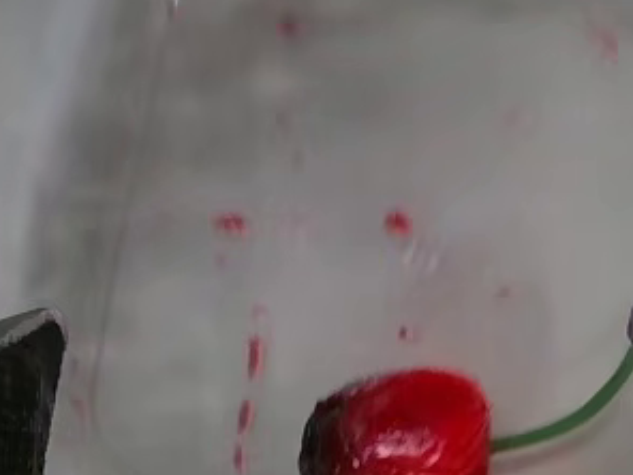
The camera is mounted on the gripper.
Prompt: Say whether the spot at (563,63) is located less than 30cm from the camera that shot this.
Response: Yes

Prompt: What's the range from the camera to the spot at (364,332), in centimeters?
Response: Roughly 13.6cm.

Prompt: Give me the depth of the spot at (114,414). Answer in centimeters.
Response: Looks like 13.5cm.

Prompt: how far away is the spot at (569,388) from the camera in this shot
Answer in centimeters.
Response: Roughly 13.6cm from the viewpoint.

